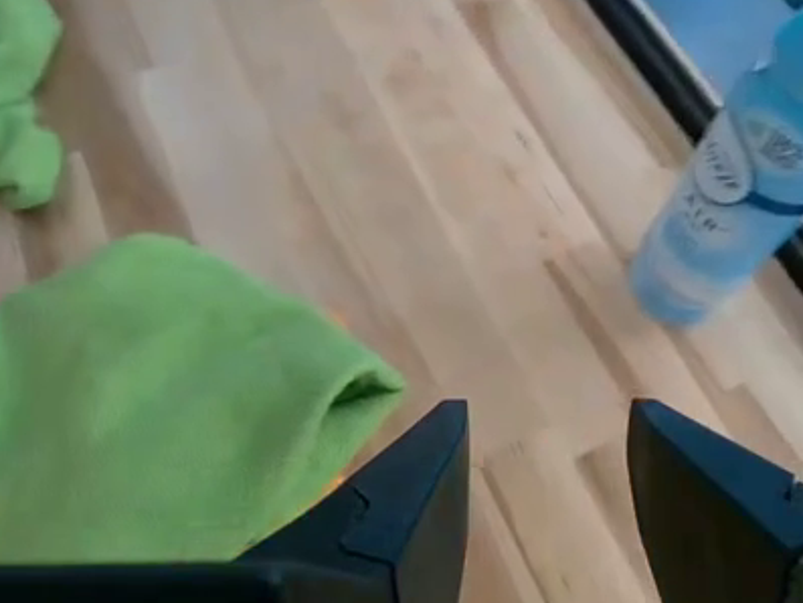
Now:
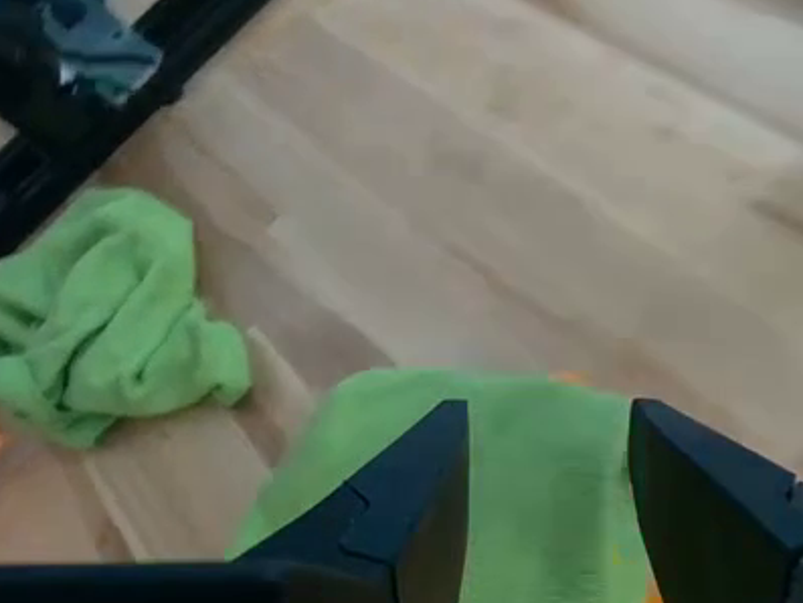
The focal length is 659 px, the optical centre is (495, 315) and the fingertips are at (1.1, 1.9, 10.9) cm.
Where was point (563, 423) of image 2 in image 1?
[306, 346]
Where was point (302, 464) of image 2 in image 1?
[65, 291]
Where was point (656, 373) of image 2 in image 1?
[410, 352]
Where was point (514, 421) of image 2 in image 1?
[273, 329]
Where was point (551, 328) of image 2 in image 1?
[344, 279]
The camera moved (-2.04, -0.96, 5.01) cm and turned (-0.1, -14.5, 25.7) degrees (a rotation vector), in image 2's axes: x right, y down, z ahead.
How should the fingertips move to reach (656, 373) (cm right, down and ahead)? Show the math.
Same point in image 1: (410, 352)
Lens distortion: small
Without the rotation = (410, 352) rotated by (0.1, 14.5, -25.7) degrees = (596, 347)
Disparity in x = 596 - 656 = -60 px
Pixels from centre = 596 - 495 = 101 px
Depth = (focal length * move right - pixels from centre * move ahead) / disparity = (659 * (-2.04) - 101 * 5.01) / (-60) = (-1344.36 - 506.01) / (-60) = -1850.37 / (-60) = 30.8 cm
Right of the camera = (x - centre x) * depth / focal length = (656 - 495) * 30.8 / 659 = 7.5 cm
Down from the camera = (y - centre y) * depth / focal length = (373 - 315) * 30.8 / 659 = 2.7 cm
Offset = (right, down, depth) - fingertips = (7.5, 2.7, 30.8) - (1.1, 1.9, 10.9) = (6.4, 0.8, 19.9) cm
Between the fingers? no
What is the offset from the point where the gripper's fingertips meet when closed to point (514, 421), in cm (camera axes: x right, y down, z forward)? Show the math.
Same point in image 1: (273, 329)
Lens distortion: small
Without the rotation = (273, 329) rotated by (0.1, 14.5, -25.7) degrees = (468, 382)
Disparity in x = 468 - 514 = -46 px
Pixels from centre = 468 - 495 = -27 px
Depth = (focal length * move right - pixels from centre * move ahead) / disparity = (659 * (-2.04) - (-27) * 5.01) / (-46) = (-1344.36 - (-135.27)) / (-46) = -1209.09 / (-46) = 26.3 cm
Right of the camera = (x - centre x) * depth / focal length = (514 - 495) * 26.3 / 659 = 0.8 cm
Down from the camera = (y - centre y) * depth / focal length = (421 - 315) * 26.3 / 659 = 4.2 cm
Offset = (right, down, depth) - fingertips = (0.8, 4.2, 26.3) - (1.1, 1.9, 10.9) = (-0.3, 2.3, 15.4) cm
Between the fingers? no
